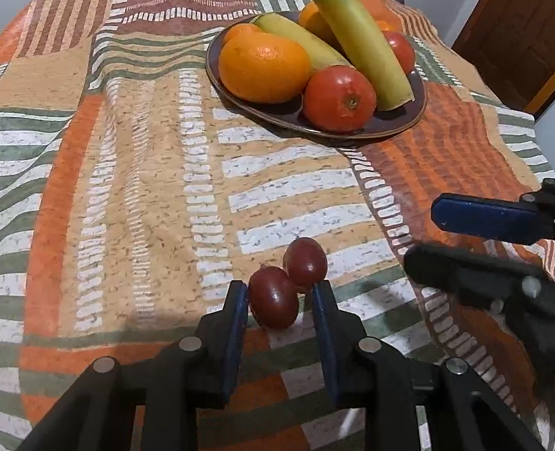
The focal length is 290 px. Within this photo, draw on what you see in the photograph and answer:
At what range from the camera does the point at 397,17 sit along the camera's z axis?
33.6 cm

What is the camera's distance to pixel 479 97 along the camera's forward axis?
0.269 m

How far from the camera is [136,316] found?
4.50 inches

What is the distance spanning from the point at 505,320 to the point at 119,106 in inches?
9.25

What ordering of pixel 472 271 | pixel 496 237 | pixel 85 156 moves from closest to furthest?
pixel 472 271, pixel 496 237, pixel 85 156

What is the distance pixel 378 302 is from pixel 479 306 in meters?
0.061

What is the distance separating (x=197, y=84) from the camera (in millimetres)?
189

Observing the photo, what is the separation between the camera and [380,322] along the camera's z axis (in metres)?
0.127

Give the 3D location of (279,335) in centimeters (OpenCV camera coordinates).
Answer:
(0.1, 4.7, 12.0)

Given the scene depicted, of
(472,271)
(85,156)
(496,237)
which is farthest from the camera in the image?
(85,156)

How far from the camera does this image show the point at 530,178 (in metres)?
0.208

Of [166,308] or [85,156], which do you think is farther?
[85,156]

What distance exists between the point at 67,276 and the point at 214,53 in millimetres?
195

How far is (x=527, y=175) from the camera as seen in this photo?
210 mm

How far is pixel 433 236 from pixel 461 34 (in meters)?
2.267

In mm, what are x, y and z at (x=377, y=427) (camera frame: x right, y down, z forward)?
(21, 44, 49)

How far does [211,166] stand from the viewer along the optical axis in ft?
0.532

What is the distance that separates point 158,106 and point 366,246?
157 mm

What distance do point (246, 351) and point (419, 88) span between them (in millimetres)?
243

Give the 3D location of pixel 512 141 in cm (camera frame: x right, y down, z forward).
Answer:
(27.1, -9.5, 24.5)

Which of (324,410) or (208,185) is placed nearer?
(324,410)

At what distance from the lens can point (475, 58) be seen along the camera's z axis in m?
1.444

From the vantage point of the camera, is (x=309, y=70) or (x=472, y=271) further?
(x=309, y=70)
